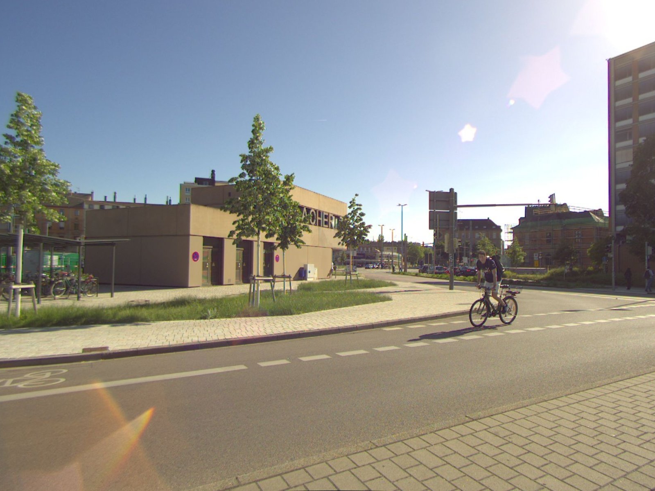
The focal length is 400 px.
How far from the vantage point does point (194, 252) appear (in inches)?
913

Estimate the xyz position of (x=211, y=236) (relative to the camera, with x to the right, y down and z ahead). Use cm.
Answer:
(-710, -51, 2487)

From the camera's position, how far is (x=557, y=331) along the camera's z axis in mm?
8346

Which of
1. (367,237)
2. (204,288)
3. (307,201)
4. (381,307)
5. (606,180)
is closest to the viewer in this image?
(381,307)

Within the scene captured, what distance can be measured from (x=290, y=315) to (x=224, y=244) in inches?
635

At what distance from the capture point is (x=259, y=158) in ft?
42.6

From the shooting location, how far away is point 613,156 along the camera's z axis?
70.9 m

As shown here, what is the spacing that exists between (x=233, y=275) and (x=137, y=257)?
226 inches

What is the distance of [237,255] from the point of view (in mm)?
27120

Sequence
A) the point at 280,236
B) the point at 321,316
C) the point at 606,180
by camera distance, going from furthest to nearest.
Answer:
the point at 606,180
the point at 280,236
the point at 321,316

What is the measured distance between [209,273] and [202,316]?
14905 millimetres

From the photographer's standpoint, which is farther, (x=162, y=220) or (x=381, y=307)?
(x=162, y=220)

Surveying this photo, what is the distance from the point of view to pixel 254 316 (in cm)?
1043

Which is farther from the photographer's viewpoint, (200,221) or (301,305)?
(200,221)

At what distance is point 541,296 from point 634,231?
31463mm

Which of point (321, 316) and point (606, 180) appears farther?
point (606, 180)

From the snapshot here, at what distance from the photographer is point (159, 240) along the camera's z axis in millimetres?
23794

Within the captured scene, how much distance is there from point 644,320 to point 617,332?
9.05 feet

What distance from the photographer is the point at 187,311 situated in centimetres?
1121

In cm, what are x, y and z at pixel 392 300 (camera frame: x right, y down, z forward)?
(239, 194, 1458)

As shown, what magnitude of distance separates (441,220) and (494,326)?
1748 cm

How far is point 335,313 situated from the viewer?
10779 mm

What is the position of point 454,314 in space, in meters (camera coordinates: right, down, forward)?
(3.54, 1.85, 11.12)
